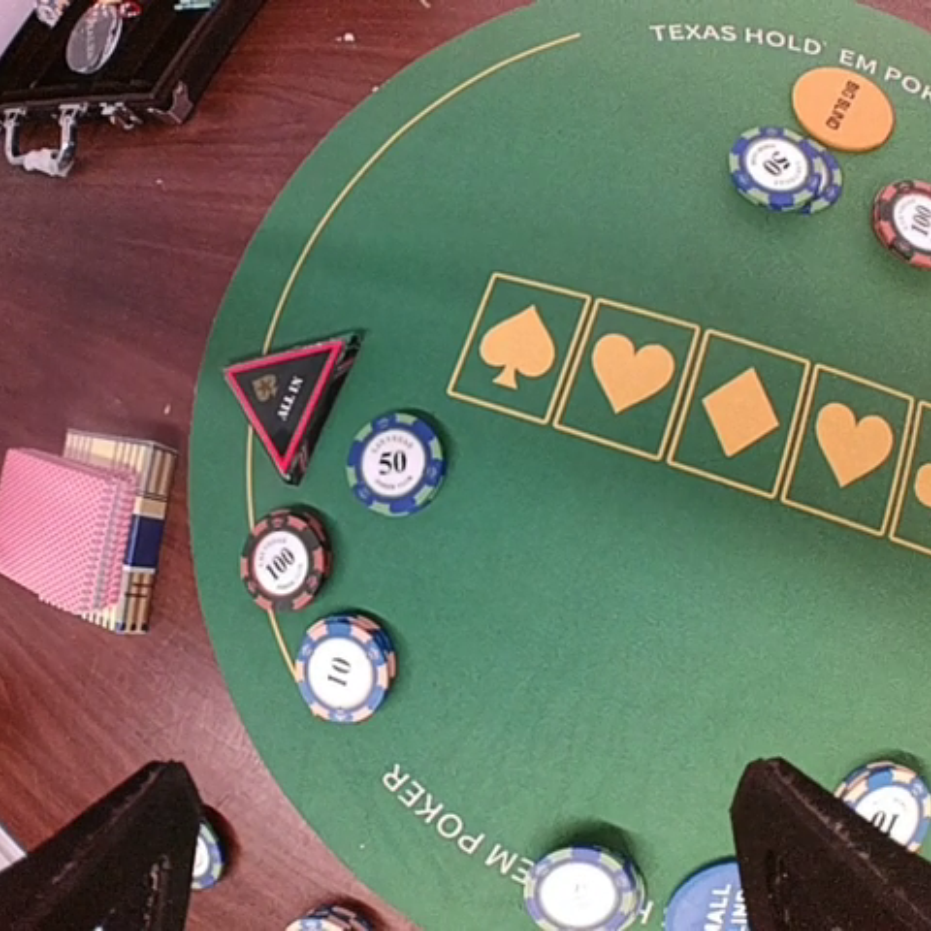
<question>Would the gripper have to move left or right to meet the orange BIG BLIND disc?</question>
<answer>Right.</answer>
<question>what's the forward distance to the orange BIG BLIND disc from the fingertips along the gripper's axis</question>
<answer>8.4 inches.</answer>
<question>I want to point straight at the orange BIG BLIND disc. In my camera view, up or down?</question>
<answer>Up.</answer>
